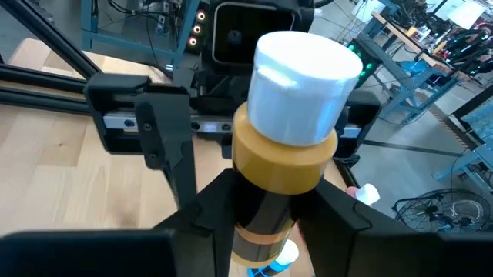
In this image, the depth of the small paint bottle located at (290,253) is roughly 321 millimeters.
A gripper closing on the white cap located at (306,68) needs an opening of about 25 millimeters.
The depth at the white cap located at (306,68) is 60 millimeters.
